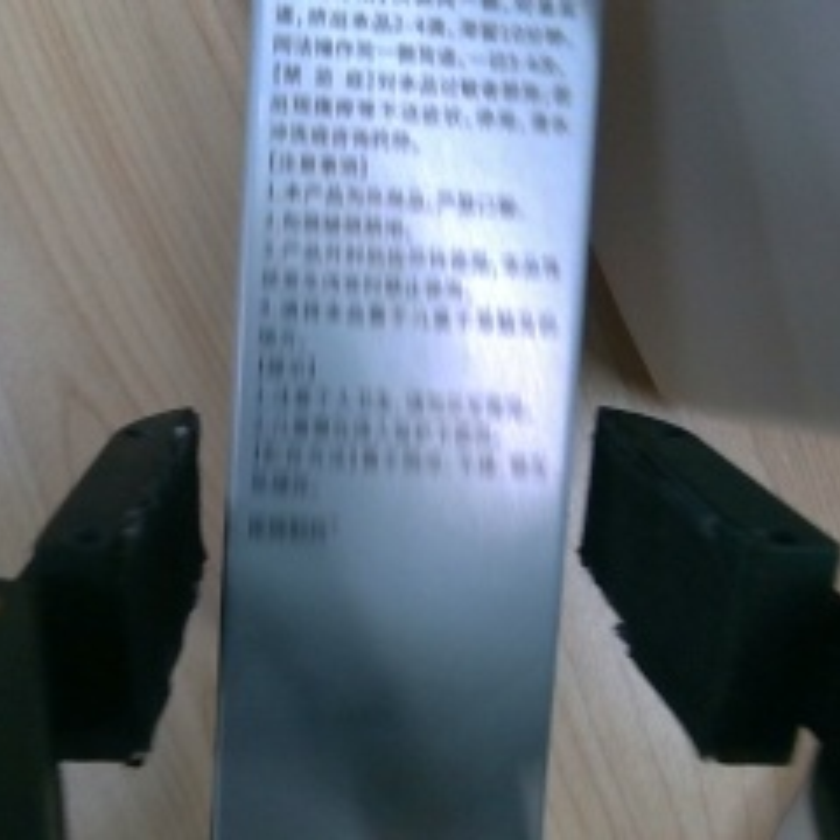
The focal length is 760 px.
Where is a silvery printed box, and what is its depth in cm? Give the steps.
Pixel: (400, 435)
Edge pixels: (231, 410), (570, 429)
Span in pixels = sqrt((570 - 231)^2 + (429 - 410)^2) = 340 px
Actual span: about 4.4 cm
Depth = focal length * actual span / span in pixels = 760 * 4.4 / 340 = 9.8 cm
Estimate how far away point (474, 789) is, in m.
0.083
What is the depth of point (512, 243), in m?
0.098
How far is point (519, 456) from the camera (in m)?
0.098
